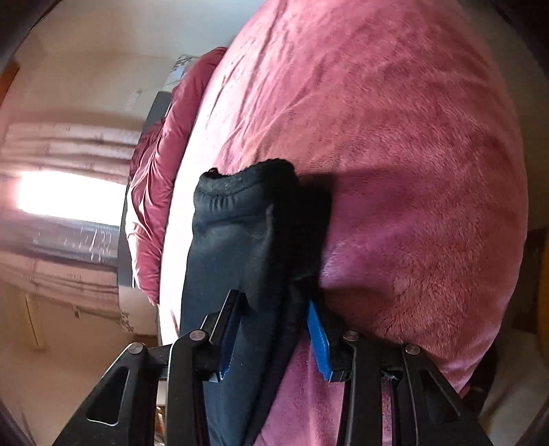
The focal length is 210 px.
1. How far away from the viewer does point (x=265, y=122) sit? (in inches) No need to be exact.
about 6 inches
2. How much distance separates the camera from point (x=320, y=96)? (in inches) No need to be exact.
about 4 inches
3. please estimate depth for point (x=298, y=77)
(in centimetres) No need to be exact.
about 13 centimetres
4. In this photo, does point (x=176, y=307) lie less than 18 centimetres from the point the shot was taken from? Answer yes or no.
no
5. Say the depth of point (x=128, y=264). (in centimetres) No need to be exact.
about 164 centimetres
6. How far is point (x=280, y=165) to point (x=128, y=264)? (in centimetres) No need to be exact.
about 207 centimetres
